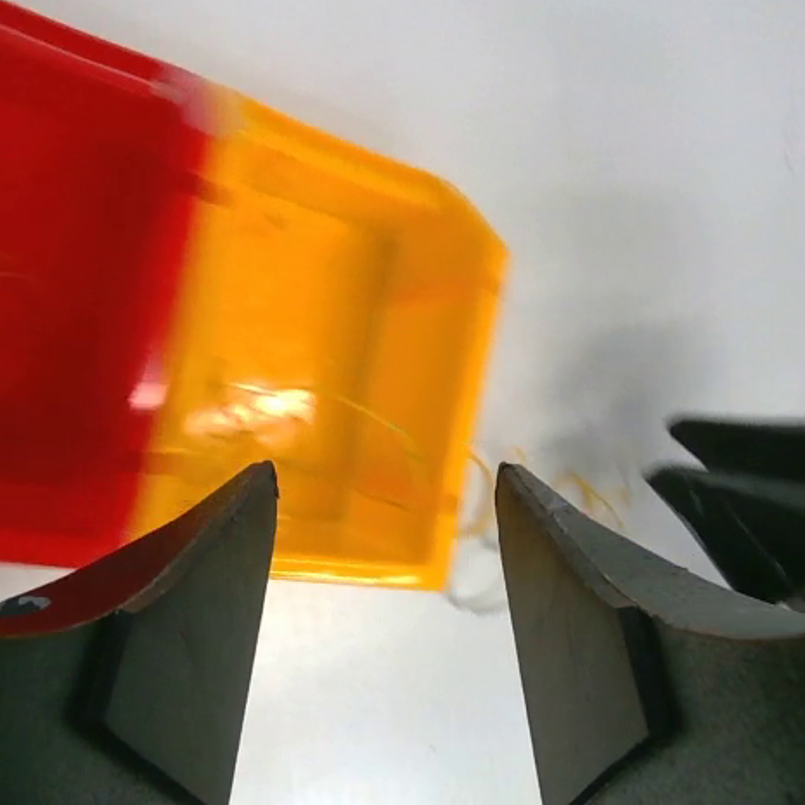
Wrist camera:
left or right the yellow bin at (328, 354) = Left.
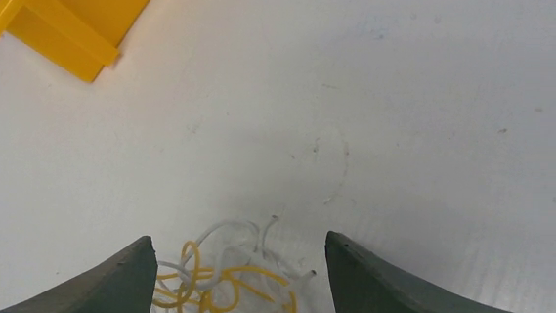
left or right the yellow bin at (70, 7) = Left.
